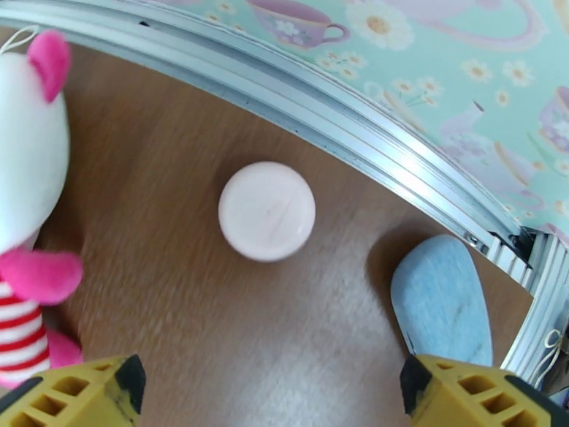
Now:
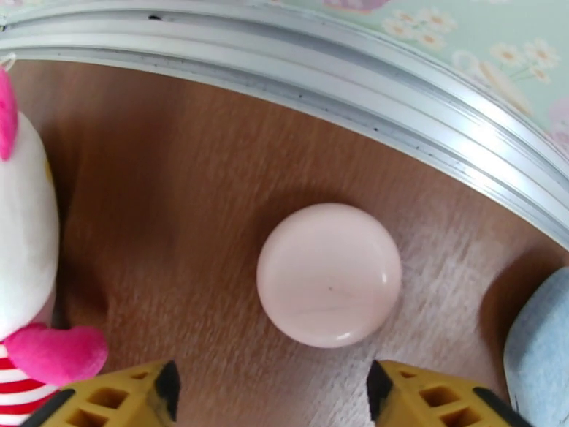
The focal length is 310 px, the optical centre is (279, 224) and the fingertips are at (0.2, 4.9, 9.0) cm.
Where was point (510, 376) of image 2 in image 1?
[398, 310]
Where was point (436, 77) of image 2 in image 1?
[349, 100]
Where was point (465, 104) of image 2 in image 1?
[369, 121]
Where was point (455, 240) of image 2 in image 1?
[345, 205]
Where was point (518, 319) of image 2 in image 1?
[400, 266]
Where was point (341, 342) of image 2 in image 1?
[270, 256]
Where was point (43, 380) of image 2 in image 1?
[26, 295]
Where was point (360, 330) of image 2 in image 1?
[282, 250]
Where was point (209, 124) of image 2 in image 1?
[186, 111]
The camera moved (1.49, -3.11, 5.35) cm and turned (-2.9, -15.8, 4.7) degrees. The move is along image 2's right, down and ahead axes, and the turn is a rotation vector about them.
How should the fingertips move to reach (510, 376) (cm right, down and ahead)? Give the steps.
In image 1: (398, 310)
Lens distortion: too large to triangulate
Depth ≈ 8.8 cm
Right of the camera ≈ 10.1 cm
Down from the camera ≈ 6.6 cm
Offset = (right, down, depth) - fingertips = (10.1, 6.6, 8.8) - (0.2, 4.9, 9.0) = (9.9, 1.7, -0.2) cm
Would the fingertips close on that exact spot? no
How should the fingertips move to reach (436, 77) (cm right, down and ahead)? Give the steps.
In image 1: (349, 100)
Lens distortion: too large to triangulate
Depth ≈ 13.4 cm
Right of the camera ≈ 8.5 cm
Down from the camera ≈ -7.9 cm
Offset = (right, down, depth) - fingertips = (8.5, -7.9, 13.4) - (0.2, 4.9, 9.0) = (8.3, -12.8, 4.4) cm
Would the fingertips close on that exact spot? no
